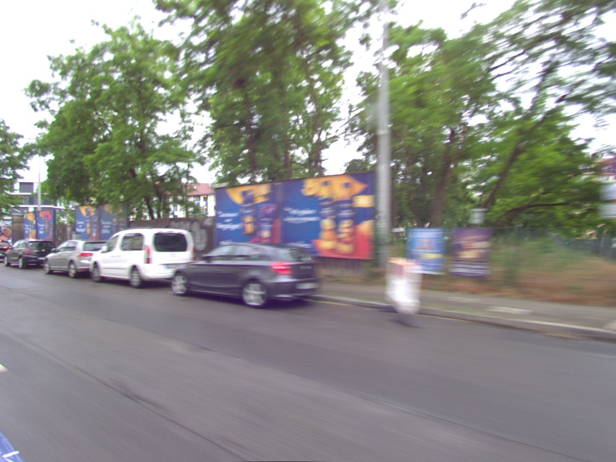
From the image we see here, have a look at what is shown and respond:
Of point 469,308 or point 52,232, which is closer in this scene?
point 469,308

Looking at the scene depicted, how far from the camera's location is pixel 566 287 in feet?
28.2

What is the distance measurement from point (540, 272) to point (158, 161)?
49.9 feet

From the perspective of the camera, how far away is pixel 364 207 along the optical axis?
37.7 ft

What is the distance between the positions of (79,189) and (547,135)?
881 inches

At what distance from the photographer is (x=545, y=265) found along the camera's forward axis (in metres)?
10.6

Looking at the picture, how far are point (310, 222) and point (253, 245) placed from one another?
2.82m

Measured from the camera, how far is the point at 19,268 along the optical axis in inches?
714

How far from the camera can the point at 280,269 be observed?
790 cm

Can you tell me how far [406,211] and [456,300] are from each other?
13.4 metres

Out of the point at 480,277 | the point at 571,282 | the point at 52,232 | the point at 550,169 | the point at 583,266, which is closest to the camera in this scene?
the point at 571,282

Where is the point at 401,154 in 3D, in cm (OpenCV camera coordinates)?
(505, -402, 2127)

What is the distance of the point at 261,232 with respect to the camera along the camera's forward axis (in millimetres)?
14129

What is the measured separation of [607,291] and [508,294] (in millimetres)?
1789

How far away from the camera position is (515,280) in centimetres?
923

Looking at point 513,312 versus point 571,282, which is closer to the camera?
point 513,312

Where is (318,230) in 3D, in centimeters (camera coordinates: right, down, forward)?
(34, -1, 1253)

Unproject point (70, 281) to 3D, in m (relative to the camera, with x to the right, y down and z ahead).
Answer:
(-9.01, 1.87, 14.02)

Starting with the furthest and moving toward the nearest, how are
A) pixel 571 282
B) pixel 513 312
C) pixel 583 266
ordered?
pixel 583 266, pixel 571 282, pixel 513 312

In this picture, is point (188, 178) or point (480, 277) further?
point (188, 178)

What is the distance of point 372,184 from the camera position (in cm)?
1136

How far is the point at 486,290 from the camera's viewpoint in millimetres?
9528

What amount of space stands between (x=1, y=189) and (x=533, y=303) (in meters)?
55.9
